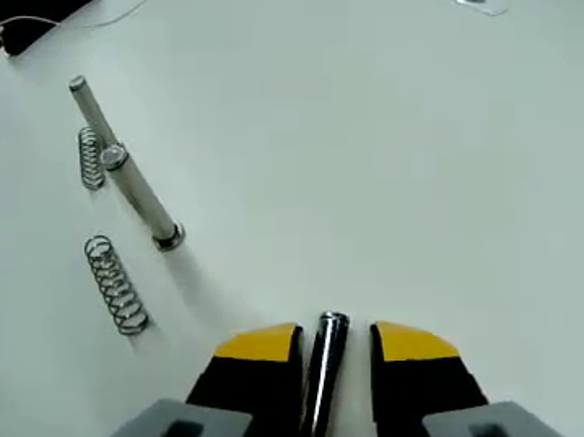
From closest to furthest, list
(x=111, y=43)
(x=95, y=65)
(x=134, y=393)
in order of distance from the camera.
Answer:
(x=134, y=393), (x=95, y=65), (x=111, y=43)

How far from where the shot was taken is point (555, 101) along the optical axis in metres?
0.185

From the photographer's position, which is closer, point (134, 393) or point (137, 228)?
point (134, 393)

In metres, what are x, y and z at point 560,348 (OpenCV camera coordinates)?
(0.108, 0.061, 0.104)

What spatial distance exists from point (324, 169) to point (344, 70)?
0.096 meters

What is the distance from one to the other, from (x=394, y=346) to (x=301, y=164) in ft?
0.361

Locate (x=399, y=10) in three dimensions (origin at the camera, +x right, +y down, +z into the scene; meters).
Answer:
(0.103, -0.205, 0.281)

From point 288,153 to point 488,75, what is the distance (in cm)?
16.4

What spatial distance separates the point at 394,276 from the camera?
137mm

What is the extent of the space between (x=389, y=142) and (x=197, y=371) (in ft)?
0.490

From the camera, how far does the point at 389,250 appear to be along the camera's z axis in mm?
144

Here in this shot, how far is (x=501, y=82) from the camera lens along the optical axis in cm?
20.2

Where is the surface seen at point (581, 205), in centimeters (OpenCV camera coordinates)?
(15.5, 0.0, 13.7)

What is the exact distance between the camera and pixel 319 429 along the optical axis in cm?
10.4

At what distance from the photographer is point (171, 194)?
17.8 centimetres

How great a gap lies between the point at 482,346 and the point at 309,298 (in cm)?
7.3

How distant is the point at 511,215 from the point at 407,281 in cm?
6.5

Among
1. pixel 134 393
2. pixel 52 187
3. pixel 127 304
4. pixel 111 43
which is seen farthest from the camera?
pixel 111 43

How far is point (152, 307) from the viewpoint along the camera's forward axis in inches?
5.60

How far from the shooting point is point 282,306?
0.449 feet

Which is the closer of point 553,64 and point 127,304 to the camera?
point 127,304

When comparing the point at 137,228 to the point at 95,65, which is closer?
the point at 137,228

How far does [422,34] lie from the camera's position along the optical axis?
0.247m
